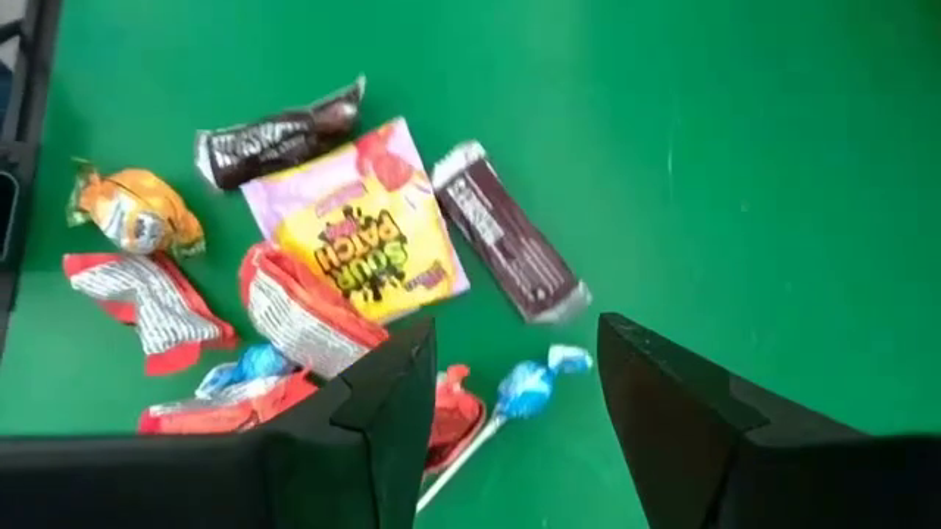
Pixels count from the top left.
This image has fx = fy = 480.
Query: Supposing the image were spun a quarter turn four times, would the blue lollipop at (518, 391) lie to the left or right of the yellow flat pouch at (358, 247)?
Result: right
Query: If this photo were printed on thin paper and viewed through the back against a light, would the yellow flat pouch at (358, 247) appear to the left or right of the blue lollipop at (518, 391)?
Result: right
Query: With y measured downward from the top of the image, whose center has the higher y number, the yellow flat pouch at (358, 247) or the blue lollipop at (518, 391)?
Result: the blue lollipop
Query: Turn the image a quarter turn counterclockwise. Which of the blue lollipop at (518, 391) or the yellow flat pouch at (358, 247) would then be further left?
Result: the yellow flat pouch
